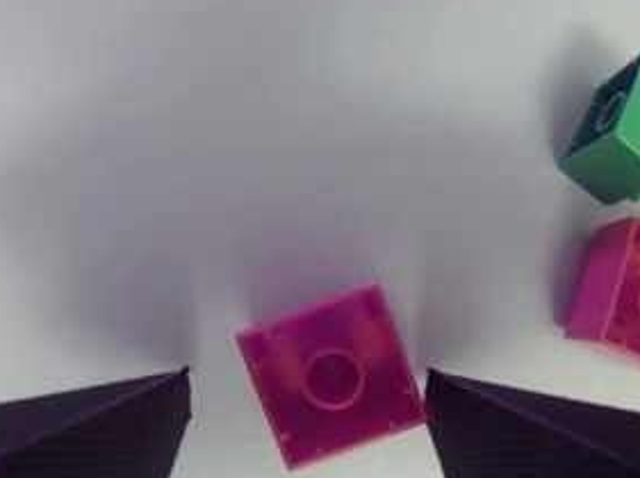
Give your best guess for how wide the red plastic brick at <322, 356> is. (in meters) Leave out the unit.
0.031
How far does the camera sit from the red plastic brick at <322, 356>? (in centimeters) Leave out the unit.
10.7
